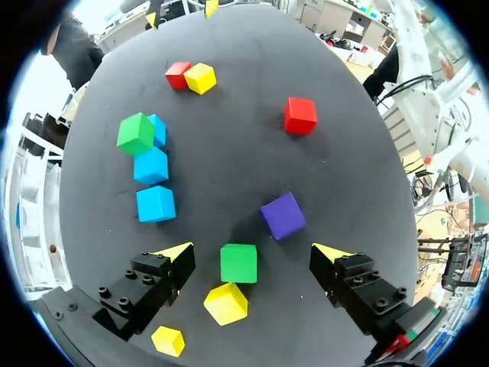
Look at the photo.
Q1. If the image is covered over from the bottom upward, is the blue cube seen at <155, 200> hidden before the red cube seen at <301, 118>? Answer in JSON.
A1. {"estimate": "yes"}

Q2. If tape were laid horizontally from the left edge of the picture, which would it reach using less tape, the purple cube seen at <284, 217> or the yellow cube seen at <199, 76>? Answer in JSON.
A2. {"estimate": "the yellow cube"}

Q3. A vertical line sweeps across the photo from right to left. Which does it reach last, the blue cube seen at <155, 200> or the red cube seen at <301, 118>? Answer in JSON.
A3. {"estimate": "the blue cube"}

Q4. Which direction, right or left, must x grow across the image so that the blue cube seen at <155, 200> gets a smaller x than the red cube seen at <301, 118>? Answer in JSON.
A4. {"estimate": "right"}

Q5. The arm nudges the yellow cube seen at <199, 76> directly toward the purple cube seen at <284, 217>. In which image direction does the yellow cube seen at <199, 76> move, left or right? Answer in JSON.
A5. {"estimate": "right"}

